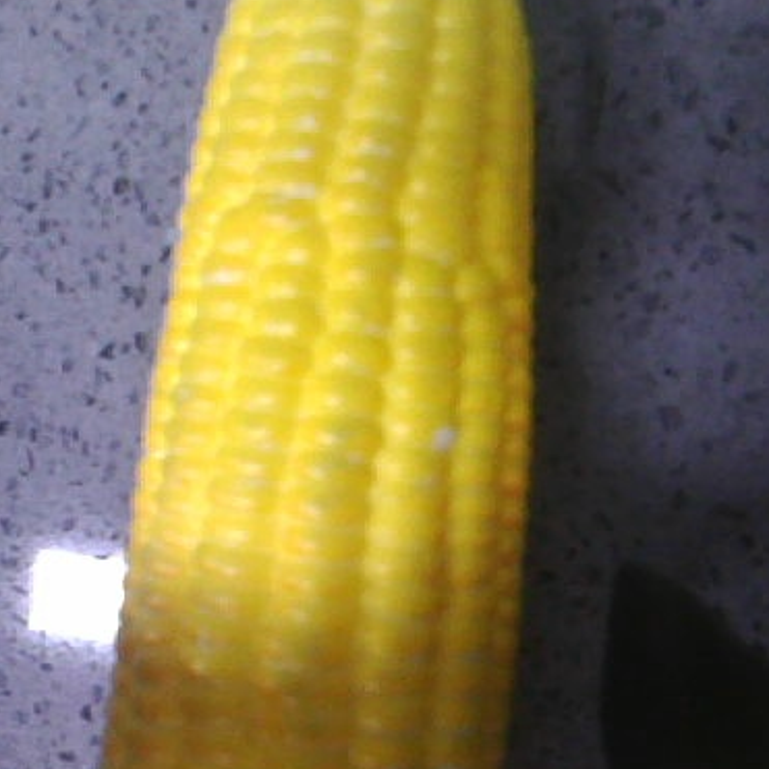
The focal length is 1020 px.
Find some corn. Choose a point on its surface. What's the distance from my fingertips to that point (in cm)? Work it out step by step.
Where the fingertips would meet: pixel (301, 687), depth ≈ 11.7 cm
Corn: pixel (307, 726), depth ≈ 10.3 cm
Ahead = object depth − fingertip depth = 10.3 − 11.7 = -1.4 cm
Right of the fingertips ≈ 0.0 cm
Down from the fingertips ≈ 0.0 cm
Distance = √(ahead² + right² + down²) = √((-1.4)² + 0.0² + 0.0²) = 1.4 cm
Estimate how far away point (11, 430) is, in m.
0.167
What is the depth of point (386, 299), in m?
0.107
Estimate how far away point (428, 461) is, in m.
0.106
